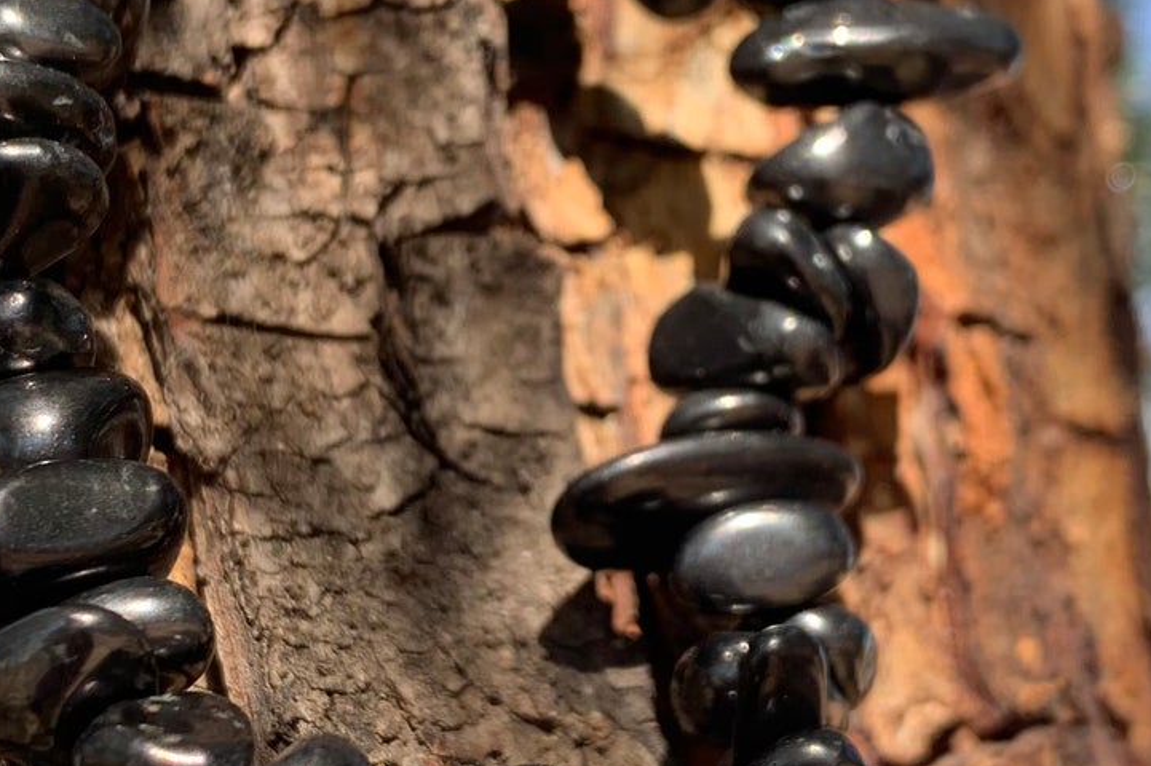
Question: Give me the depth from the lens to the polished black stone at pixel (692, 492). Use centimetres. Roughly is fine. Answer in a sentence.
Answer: The z-distance from the camera to the polished black stone at pixel (692, 492) is 15 cm.

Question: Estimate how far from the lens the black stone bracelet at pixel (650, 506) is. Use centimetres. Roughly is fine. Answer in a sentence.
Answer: In camera coordinates, the black stone bracelet at pixel (650, 506) has a depth of 15 cm.

